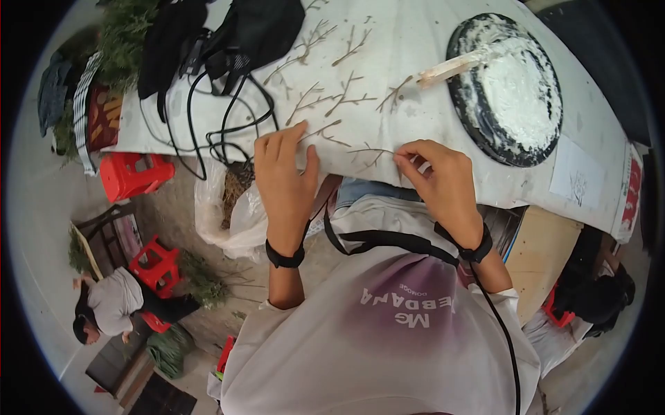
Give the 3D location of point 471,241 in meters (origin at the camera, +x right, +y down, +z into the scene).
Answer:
(0.186, 0.051, 0.236)

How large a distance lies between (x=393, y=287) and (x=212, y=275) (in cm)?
174.7

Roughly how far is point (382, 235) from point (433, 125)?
0.743ft

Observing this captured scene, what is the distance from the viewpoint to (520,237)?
0.558 m

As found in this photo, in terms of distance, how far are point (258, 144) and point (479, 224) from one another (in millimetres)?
324

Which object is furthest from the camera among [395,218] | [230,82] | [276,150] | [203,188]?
[203,188]

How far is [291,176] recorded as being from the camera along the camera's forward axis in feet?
0.849

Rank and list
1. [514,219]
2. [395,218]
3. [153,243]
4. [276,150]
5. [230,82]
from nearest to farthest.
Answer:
[276,150], [230,82], [395,218], [514,219], [153,243]

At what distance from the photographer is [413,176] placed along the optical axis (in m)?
0.266

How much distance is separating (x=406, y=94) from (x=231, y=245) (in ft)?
2.481

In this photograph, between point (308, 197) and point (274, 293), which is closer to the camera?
point (308, 197)

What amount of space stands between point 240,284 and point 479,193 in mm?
1664

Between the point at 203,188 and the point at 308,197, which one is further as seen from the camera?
the point at 203,188

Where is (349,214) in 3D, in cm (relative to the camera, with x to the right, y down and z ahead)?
(3.6, 2.3, 44.4)

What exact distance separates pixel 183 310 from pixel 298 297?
213.7 cm

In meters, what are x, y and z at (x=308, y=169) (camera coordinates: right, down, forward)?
(-0.033, -0.047, 0.299)

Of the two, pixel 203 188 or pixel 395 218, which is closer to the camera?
pixel 395 218

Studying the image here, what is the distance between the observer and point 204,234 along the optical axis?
687 millimetres

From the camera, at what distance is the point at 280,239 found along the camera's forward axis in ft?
0.954

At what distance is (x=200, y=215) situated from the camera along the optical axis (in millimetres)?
684

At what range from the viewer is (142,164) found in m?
1.179

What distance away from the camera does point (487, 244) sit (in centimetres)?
23.6

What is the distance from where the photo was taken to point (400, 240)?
0.382 meters
